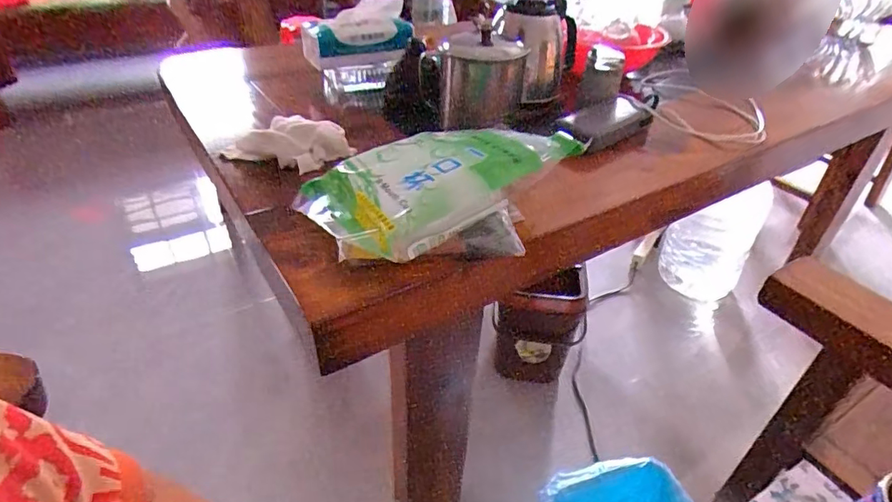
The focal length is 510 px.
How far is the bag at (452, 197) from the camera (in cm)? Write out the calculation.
Edges: (293, 208), (584, 144)
True span: about 29.3 cm
Apparent span = sqrt((584 - 293)^2 + (208 - 144)^2) = 298 px
Depth = focal length * true span / apparent span = 510 * 29.3 / 298 = 50.1 cm
